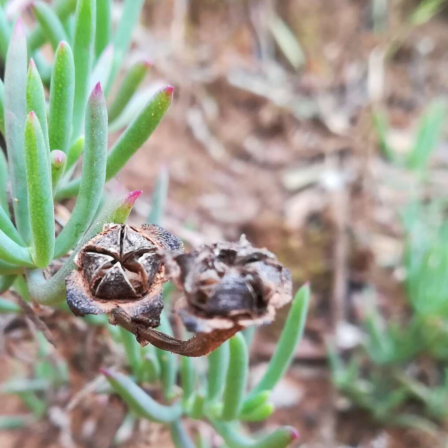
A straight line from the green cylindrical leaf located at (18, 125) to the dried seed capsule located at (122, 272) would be 29mm long.
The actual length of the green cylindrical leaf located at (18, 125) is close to 27mm.
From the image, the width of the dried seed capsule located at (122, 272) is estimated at 11mm.
